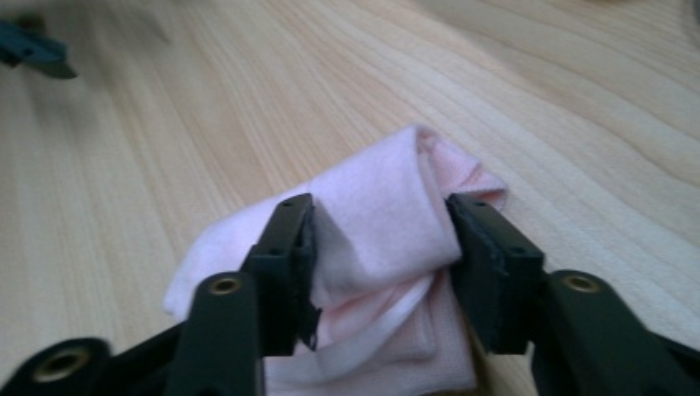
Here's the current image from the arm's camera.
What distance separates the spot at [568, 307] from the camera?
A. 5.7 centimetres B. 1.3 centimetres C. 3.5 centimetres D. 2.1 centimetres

A.

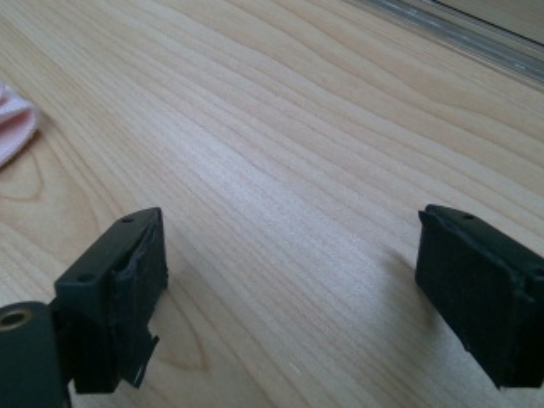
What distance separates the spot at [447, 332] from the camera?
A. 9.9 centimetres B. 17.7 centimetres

A.

